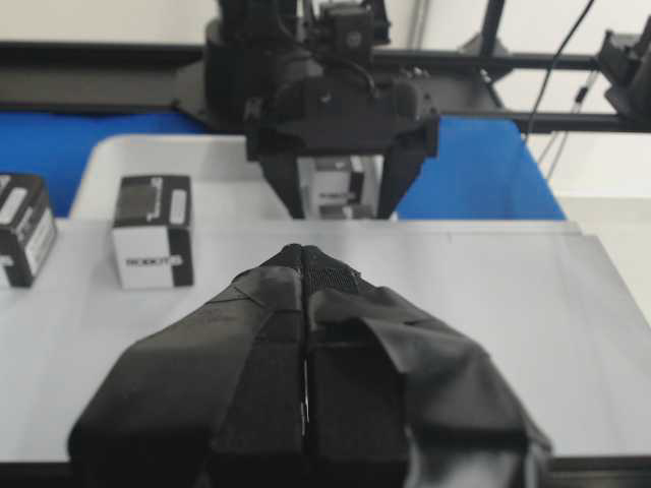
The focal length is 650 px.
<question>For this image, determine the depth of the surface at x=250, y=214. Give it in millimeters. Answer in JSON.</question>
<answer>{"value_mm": 621}</answer>
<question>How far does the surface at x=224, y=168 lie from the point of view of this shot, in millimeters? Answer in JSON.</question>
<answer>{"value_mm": 662}</answer>
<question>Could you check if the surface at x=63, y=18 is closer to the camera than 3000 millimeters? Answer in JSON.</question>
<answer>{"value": true}</answer>
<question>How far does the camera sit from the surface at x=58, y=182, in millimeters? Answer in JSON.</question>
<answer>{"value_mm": 640}</answer>
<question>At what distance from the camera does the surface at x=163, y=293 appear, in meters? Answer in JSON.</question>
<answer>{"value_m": 0.441}</answer>
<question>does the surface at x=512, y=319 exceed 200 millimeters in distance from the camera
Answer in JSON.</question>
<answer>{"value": true}</answer>
